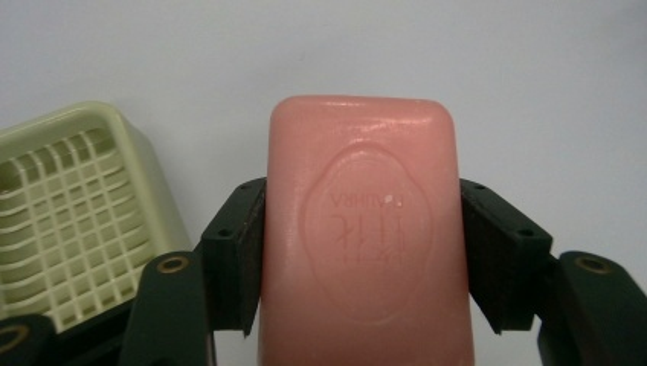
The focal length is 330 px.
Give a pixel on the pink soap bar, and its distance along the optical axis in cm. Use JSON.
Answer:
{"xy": [362, 229], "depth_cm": 8.0}

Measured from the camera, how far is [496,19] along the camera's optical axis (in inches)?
10.00

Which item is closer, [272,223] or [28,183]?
[272,223]

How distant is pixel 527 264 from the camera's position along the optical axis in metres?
0.068

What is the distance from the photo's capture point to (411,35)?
0.799 ft

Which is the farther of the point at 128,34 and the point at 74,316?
the point at 128,34

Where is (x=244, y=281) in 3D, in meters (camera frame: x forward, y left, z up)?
(0.072, 0.017, -0.021)

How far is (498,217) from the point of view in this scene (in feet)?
0.249

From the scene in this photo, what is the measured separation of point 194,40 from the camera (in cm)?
23.4

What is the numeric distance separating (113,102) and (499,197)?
8.96 inches

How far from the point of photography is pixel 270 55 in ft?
0.759

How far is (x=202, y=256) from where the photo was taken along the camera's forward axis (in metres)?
0.068

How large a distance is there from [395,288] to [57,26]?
293mm

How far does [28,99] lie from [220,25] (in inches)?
5.24

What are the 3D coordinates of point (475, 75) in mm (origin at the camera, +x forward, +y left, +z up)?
(232, -107, 76)

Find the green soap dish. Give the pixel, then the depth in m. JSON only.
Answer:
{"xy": [67, 214], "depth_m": 0.167}

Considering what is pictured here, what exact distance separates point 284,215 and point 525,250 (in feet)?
0.174

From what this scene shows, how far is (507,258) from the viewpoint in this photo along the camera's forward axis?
0.070m

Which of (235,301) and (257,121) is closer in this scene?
(235,301)
